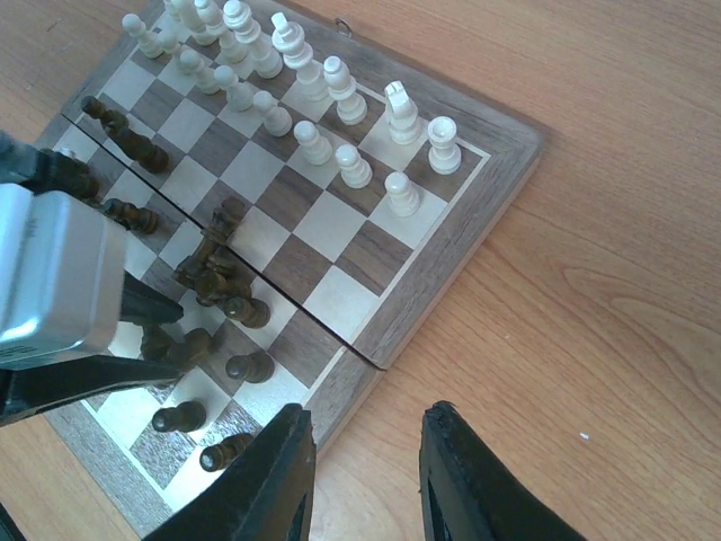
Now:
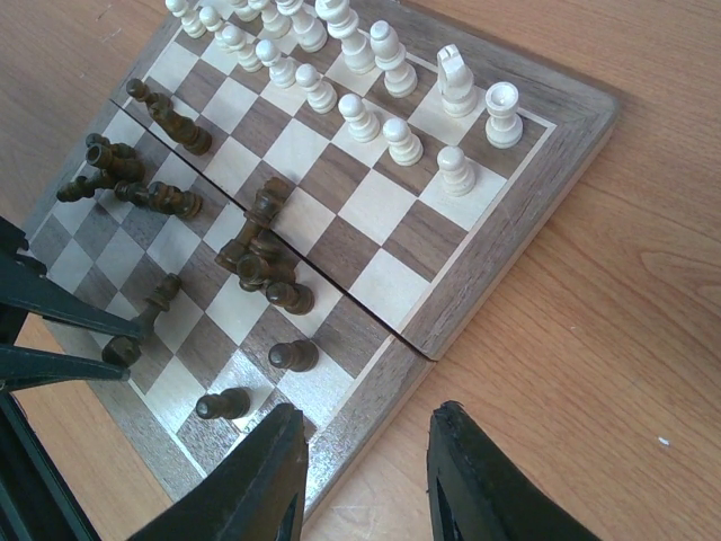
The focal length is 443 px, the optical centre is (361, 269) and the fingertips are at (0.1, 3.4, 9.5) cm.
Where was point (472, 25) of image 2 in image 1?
[417, 60]
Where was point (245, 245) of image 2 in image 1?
[202, 261]
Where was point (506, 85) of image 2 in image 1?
[446, 119]
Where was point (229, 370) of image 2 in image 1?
[185, 383]
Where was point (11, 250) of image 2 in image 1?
out of view
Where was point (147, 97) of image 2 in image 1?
[102, 114]
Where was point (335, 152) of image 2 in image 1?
[290, 174]
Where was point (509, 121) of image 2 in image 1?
[449, 150]
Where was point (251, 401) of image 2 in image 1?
[207, 414]
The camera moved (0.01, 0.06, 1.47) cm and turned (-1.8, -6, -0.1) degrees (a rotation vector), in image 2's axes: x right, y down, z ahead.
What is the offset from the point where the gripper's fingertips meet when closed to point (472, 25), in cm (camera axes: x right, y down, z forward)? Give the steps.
In image 1: (417, 60)
Lens distortion: small
Without the rotation = (417, 60) rotated by (1.8, 6, 0.1) degrees = (467, 39)
Shift in y = 39 − 25 = 14 px
Pixels from centre = 39 − 269 = -230 px
Depth = (focal length × move down − pixels from centre × move ahead) / shift = (443 × 0.06 − (-230) × 1.47) / 14 = (26.58 − (-338.1)) / 14 = 364.68 / 14 = 26.0 cm
Right of the camera ≈ 6.6 cm
Down from the camera ≈ -14.5 cm
Offset = (right, down, depth) − fingertips = (6.6, -14.5, 26.0) − (0.1, 3.4, 9.5) = (6.5, -17.9, 16.5) cm
Would closing now pinch that exact spot? no
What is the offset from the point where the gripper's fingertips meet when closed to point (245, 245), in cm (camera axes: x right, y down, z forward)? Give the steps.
In image 1: (202, 261)
Lens distortion: small
Without the rotation = (202, 261) rotated by (1.8, 6, 0.1) degrees = (253, 247)
Shift in x = 253 − 245 = 8 px, too small to triangulate
Depth by eye ≈ 23.0 cm
Right of the camera = (x − centre x) × depth / focal length = (245 − 361) × 23.0 / 443 = -6.0 cm
Down from the camera = (y − centre y) × depth / focal length = (245 − 269) × 23.0 / 443 = -1.2 cm
Offset = (right, down, depth) − fingertips = (-6.0, -1.2, 23.0) − (0.1, 3.4, 9.5) = (-6.1, -4.6, 13.5) cm
Would closing now pinch that exact spot? no
